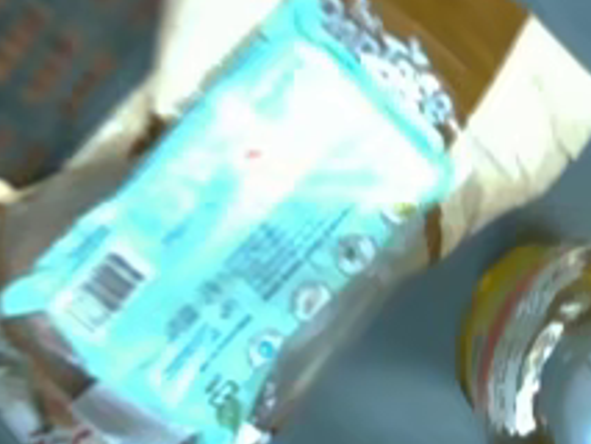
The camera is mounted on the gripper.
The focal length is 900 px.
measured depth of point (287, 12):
10.7 inches
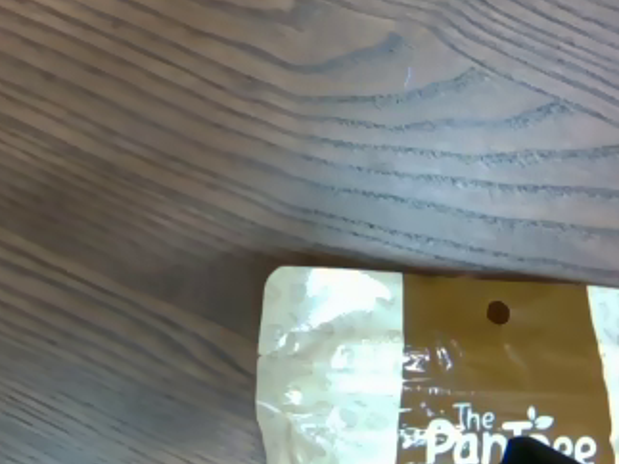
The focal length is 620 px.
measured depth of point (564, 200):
9.6 inches
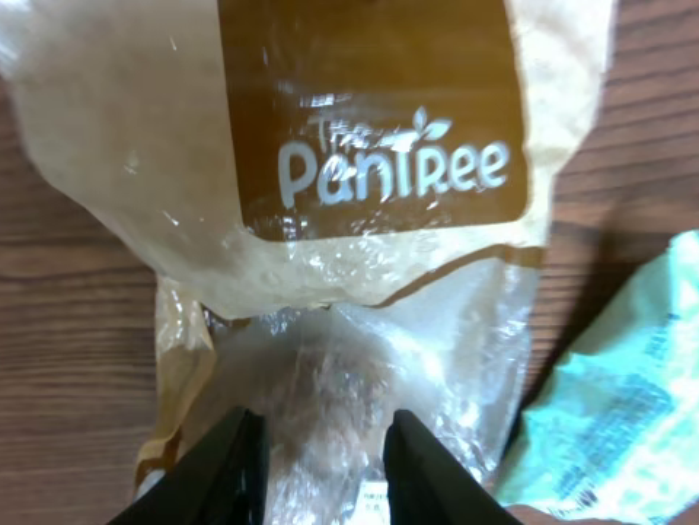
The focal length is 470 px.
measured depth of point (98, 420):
7.0 inches
